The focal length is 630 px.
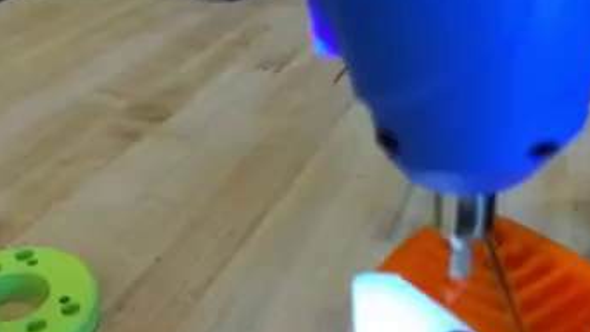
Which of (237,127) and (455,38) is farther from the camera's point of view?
(237,127)

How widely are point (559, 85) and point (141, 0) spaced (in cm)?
77.4

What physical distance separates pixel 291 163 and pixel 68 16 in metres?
0.382

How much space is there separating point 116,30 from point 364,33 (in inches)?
26.57

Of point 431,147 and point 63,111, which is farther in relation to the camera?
point 63,111

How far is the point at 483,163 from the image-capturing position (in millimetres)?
94

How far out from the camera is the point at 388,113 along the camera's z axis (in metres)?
0.097

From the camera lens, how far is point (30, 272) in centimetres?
37.3

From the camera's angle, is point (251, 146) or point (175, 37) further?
point (175, 37)

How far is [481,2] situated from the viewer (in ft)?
0.266

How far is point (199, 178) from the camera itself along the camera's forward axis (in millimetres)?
491

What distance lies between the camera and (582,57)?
88 mm

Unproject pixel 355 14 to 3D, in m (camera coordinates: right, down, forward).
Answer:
(0.009, -0.022, 0.092)

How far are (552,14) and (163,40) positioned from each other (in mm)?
660

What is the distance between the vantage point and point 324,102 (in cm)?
61.0

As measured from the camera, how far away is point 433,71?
0.289 feet

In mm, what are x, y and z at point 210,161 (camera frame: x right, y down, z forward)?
(-68, -3, 512)

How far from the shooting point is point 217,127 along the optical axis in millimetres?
557

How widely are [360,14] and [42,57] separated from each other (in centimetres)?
62.4

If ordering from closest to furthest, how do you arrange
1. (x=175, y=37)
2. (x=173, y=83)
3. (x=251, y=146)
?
(x=251, y=146), (x=173, y=83), (x=175, y=37)

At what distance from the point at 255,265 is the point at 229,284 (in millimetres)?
24

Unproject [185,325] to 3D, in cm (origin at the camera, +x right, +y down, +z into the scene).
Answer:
(-6.4, 9.4, 36.8)

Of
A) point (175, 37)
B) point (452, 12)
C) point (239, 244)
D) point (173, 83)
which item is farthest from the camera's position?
point (175, 37)
